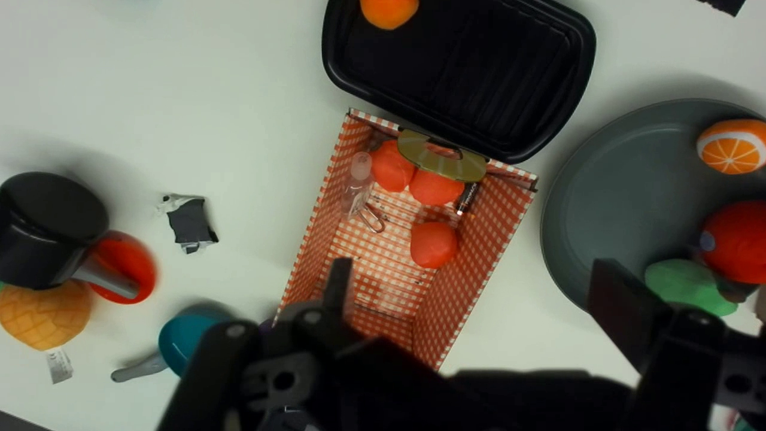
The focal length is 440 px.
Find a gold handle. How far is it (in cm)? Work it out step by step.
Position in the image: (419, 149)
Endpoints: (398, 142), (485, 174)
Size in the image = √((485 − 398)² + (174 − 142)²) = 93 px
Actual size ≈ 7.7 cm
Distance from the camera = focal length × actual size / size in the image = 440 × 7.7 / 93 = 36.4 cm
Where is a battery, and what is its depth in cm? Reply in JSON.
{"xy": [467, 197], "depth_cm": 47.8}
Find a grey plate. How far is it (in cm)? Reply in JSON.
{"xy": [610, 179], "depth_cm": 46.8}
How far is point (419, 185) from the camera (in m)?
0.447
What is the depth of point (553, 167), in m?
0.476
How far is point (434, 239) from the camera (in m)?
0.464
